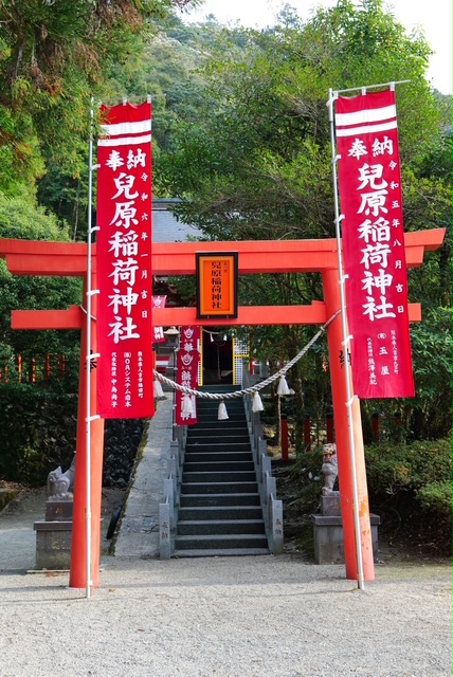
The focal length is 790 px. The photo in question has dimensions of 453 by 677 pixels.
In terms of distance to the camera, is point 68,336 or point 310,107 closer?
point 310,107

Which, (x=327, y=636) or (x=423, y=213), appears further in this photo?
(x=423, y=213)

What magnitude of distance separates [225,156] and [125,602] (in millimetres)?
8709

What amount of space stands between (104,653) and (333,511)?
16.5 ft

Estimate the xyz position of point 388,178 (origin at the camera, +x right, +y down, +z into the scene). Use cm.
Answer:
(164, -162, 802)

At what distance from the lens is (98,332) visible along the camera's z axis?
26.1 ft

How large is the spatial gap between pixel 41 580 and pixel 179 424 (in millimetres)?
6356

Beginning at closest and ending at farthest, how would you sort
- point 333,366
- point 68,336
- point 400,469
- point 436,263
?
point 333,366, point 400,469, point 436,263, point 68,336

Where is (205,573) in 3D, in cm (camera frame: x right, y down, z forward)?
(-25, 289, 975)

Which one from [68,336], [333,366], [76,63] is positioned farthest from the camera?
[68,336]

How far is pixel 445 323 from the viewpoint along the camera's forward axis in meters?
11.2

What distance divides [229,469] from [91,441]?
6.63 m

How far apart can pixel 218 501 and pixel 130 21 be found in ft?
27.5

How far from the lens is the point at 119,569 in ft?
33.7

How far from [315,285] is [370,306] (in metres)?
5.98

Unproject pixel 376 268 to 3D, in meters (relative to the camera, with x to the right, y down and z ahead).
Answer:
(1.52, -0.71, 8.03)

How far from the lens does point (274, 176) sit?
12.1 meters

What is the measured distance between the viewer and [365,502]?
8359mm

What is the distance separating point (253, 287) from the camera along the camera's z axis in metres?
14.7

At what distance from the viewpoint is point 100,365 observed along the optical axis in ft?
25.8

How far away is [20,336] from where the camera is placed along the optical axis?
17.8m

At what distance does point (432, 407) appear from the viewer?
12.5 meters

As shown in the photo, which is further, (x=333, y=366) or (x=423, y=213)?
(x=423, y=213)
